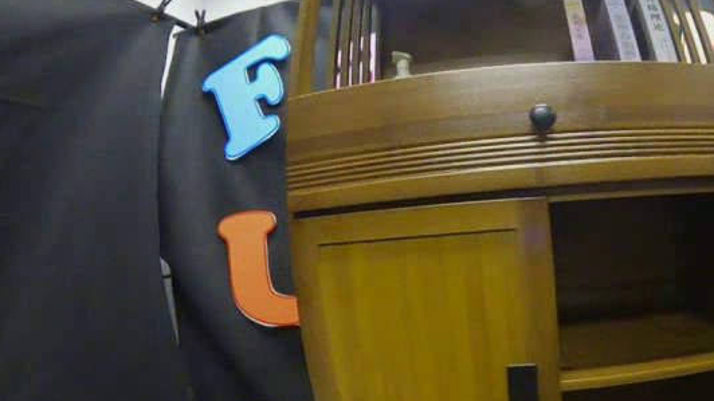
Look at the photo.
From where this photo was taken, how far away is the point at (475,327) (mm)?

about 380mm

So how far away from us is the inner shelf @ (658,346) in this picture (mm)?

about 384mm

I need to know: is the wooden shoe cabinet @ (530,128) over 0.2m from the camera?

yes

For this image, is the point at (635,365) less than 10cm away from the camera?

no

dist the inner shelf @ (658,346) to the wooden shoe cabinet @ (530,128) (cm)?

about 33.3cm

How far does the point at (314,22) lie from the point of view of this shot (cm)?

about 53.3cm

